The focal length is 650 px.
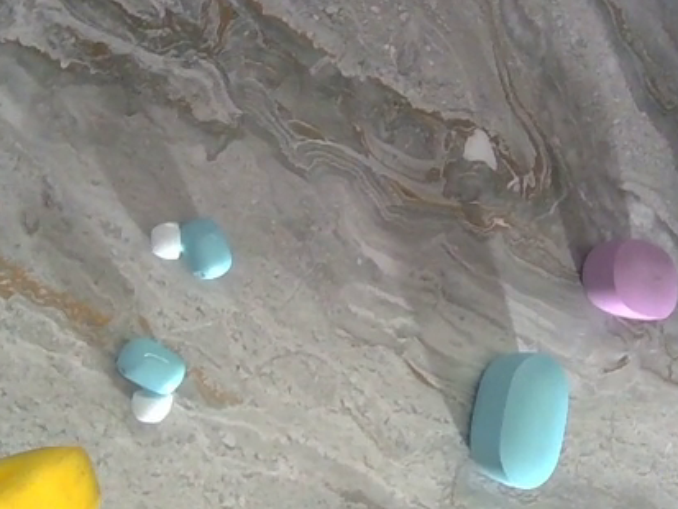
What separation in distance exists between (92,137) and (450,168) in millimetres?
154

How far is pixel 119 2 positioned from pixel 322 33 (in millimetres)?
80

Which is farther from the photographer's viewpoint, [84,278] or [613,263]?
[613,263]

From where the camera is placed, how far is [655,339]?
370mm

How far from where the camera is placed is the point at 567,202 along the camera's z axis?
1.111ft

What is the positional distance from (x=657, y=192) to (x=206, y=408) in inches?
11.81

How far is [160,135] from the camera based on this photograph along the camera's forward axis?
0.233 metres

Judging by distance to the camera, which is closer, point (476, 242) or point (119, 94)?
point (119, 94)

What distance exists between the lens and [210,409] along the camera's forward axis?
0.235 meters

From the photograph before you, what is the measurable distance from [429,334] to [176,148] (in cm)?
13.2

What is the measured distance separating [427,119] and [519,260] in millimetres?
86

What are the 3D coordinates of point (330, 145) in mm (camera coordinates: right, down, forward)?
(-3, -45, 267)

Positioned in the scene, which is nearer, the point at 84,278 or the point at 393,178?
the point at 84,278

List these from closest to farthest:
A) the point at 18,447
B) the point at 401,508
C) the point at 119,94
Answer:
the point at 18,447, the point at 119,94, the point at 401,508

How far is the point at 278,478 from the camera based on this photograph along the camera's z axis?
0.806 feet

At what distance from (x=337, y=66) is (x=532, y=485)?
200 mm

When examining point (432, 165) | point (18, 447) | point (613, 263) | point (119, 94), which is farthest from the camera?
point (613, 263)

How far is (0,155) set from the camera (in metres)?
0.208

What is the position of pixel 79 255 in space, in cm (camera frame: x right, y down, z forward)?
(-8.3, 0.0, 21.7)

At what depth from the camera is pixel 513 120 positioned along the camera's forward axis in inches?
12.65

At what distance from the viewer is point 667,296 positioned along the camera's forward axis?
33.4cm

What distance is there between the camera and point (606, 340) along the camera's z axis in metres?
0.347

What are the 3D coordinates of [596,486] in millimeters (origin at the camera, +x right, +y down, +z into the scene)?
(137, 124, 334)
